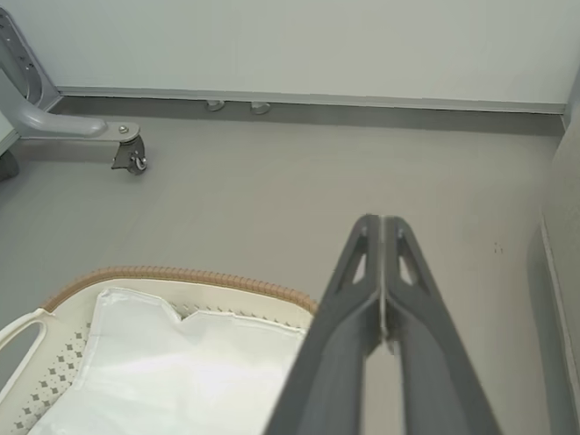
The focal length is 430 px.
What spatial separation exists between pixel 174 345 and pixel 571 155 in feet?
1.467

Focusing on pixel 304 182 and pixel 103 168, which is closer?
pixel 304 182

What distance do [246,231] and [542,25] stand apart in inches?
20.56

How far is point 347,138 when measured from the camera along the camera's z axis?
765mm

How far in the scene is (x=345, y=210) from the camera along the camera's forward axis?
65.6cm

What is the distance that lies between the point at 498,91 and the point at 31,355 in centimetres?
68.0

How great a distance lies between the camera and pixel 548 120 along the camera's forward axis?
2.317ft

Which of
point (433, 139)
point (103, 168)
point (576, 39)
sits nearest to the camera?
point (576, 39)

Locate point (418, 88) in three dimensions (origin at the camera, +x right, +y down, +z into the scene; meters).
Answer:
(0.207, -0.210, 0.670)

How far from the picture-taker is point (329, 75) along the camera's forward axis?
27.56 inches

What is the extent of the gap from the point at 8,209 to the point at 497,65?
32.57 inches

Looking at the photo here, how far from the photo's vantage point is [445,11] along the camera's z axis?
22.33 inches

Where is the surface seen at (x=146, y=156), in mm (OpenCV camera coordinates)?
(-251, -110, 821)

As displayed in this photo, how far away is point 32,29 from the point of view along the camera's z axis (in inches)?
30.85

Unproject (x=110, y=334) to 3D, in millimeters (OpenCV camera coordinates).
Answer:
(-181, 119, 483)

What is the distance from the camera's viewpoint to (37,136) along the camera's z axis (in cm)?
78.4

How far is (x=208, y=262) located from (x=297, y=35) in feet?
1.203

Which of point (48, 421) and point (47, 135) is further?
point (47, 135)

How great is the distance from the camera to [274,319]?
0.444 metres

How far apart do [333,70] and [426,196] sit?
254 millimetres

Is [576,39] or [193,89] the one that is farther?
[193,89]

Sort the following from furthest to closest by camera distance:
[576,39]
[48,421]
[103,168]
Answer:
1. [103,168]
2. [576,39]
3. [48,421]

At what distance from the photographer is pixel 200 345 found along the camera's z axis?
486 millimetres
